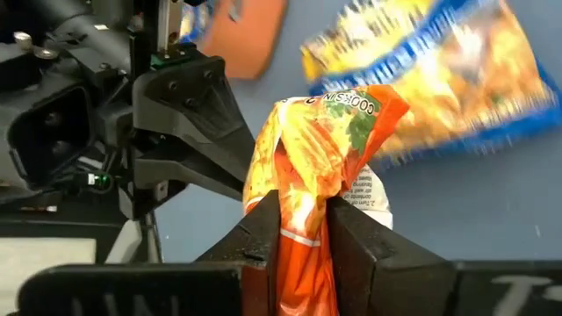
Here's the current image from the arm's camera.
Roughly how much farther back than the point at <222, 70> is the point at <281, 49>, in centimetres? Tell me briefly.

Estimated 12.7 cm.

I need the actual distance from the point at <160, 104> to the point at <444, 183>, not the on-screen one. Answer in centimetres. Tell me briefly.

Roughly 15.7 cm.

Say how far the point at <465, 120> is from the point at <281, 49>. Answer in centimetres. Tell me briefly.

Around 20.6 cm, point to point.

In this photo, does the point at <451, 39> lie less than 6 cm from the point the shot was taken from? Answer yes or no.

No

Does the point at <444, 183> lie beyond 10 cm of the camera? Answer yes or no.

Yes

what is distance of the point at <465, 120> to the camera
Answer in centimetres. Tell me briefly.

I'd say 13.0 cm.

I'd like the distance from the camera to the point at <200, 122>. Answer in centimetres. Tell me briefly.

Estimated at 14.7 cm.

